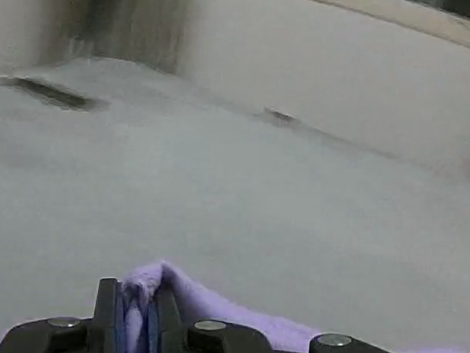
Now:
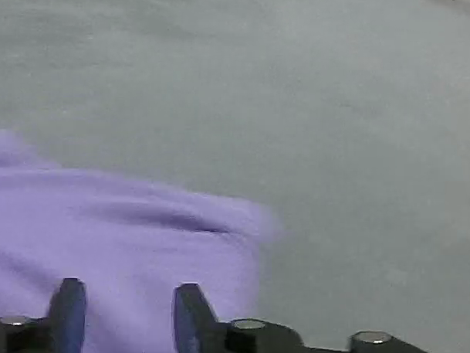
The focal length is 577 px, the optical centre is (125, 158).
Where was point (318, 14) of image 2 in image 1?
[167, 144]
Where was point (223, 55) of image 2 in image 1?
[73, 191]
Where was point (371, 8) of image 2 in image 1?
[219, 136]
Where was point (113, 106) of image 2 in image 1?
out of view
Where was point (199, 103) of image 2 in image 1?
[50, 249]
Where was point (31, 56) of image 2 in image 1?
out of view
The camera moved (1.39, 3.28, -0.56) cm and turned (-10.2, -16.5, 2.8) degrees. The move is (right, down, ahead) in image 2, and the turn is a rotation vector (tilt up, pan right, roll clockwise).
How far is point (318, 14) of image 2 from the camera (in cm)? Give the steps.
Same point in image 1: (167, 144)
Lens distortion: too large to triangulate
Estimated depth: about 78.9 cm
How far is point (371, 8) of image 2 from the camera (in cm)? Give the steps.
Same point in image 1: (219, 136)
Lens distortion: too large to triangulate
Estimated depth: about 89.6 cm
